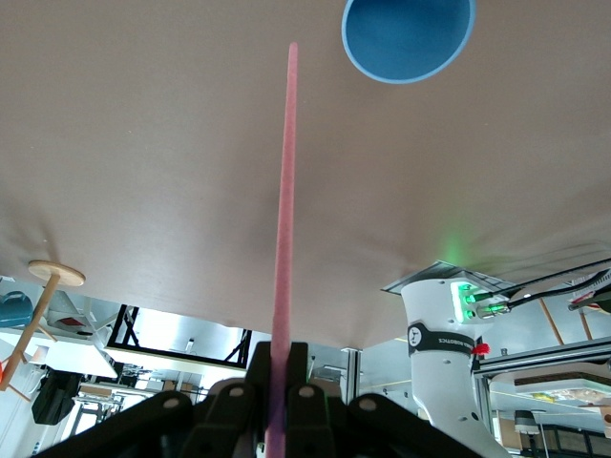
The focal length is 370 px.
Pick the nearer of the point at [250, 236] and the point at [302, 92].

point at [302, 92]

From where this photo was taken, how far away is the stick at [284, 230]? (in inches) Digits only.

6.7

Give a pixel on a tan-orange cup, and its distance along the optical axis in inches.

Not in view

